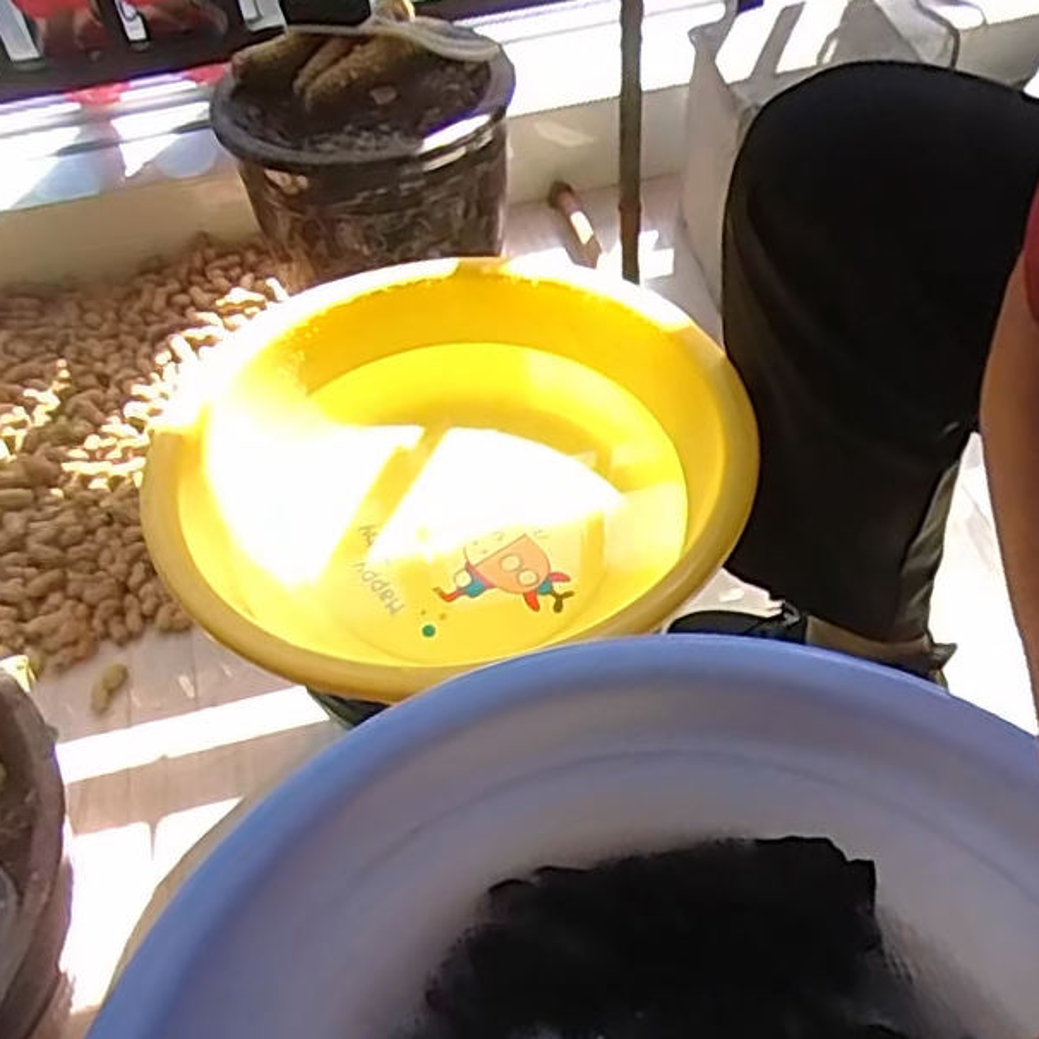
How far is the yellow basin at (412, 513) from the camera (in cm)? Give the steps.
Edge pixels: (141, 487), (755, 483)
True size ≈ 37.9 cm
Size in pixels = √((755 - 141)² + (487 - 483)²) = 614 px
Focal length ≈ 960 px
Depth = focal length · true size / size in pixels = 960 · 37.9 / 614 = 59.3 cm
